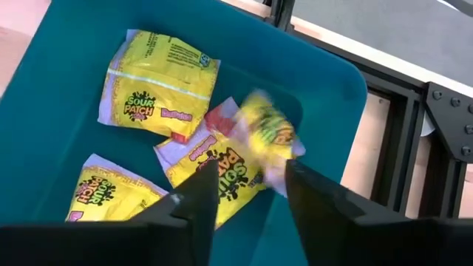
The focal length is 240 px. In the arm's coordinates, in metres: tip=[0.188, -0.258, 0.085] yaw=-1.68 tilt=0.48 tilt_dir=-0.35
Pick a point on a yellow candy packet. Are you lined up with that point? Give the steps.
Yellow candy packet: pixel (161, 73)
Where the gripper would land: (237, 166)
Offset right in the picture ≈ -0.059 m
Offset up in the picture ≈ 0.071 m
Picture right, in the arm's axes = (cos(yaw), sin(yaw)) = (cos(-1.68), sin(-1.68)) = (-0.109, -0.994)
Picture up, in the arm's axes = (-sin(yaw), cos(yaw)) = (0.994, -0.109)
Move = offset right × picture right + offset up × picture up = -0.059 × (-0.109, -0.994) + 0.071 × (0.994, -0.109) = (0.077, 0.051) m
Target = tip + move = (0.188, -0.258) + (0.077, 0.051) = (0.265, -0.207) m
Length of the move = √(0.077² + 0.051²) = 0.092 m
Lined up (within 0.02 m)? 0.092 ≥ 0.02, so no
